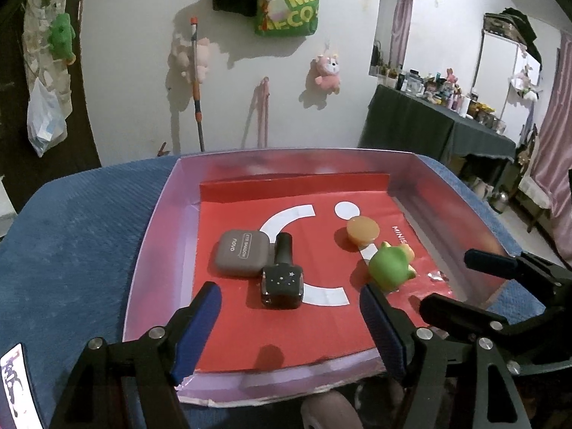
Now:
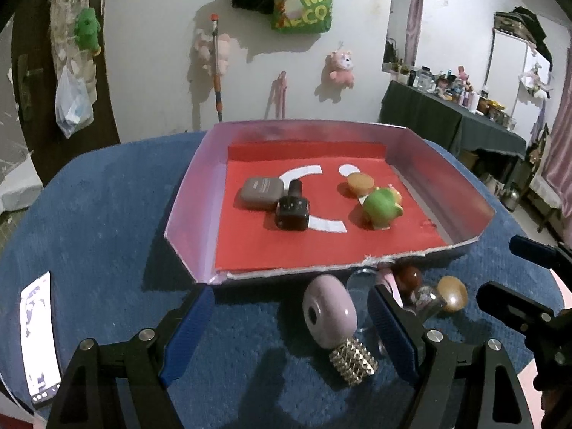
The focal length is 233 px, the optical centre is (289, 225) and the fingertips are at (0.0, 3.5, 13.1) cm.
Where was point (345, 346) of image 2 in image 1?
out of view
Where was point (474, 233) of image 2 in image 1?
[491, 289]
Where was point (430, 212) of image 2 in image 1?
[440, 259]
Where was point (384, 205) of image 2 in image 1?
[395, 270]
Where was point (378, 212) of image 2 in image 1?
[387, 278]
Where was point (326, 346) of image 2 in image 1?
out of view
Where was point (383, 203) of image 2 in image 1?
[393, 267]
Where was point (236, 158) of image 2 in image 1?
[210, 198]
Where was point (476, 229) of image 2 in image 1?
[494, 284]
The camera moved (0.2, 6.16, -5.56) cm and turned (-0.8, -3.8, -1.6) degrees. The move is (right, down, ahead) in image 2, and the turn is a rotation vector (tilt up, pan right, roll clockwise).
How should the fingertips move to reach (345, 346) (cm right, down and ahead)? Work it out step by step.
Match in image 1: out of view, so can't triangulate
Estimated depth: about 13.7 cm
Right of the camera: about 3.7 cm
Down from the camera: about 8.1 cm
From the fingertips = (right, down, depth) - fingertips = (3.7, 8.1, 13.7) - (0.0, 3.5, 13.1) = (3.7, 4.6, 0.6) cm
Between the fingers? no
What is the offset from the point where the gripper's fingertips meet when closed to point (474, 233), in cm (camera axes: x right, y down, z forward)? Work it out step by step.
Match in image 1: (491, 289)
Lens distortion: too large to triangulate
Estimated depth: about 21.8 cm
Right of the camera: about 22.7 cm
Down from the camera: about 1.0 cm
From the fingertips = (right, down, depth) - fingertips = (22.7, 1.0, 21.8) - (0.0, 3.5, 13.1) = (22.7, -2.5, 8.7) cm
Between the fingers? no
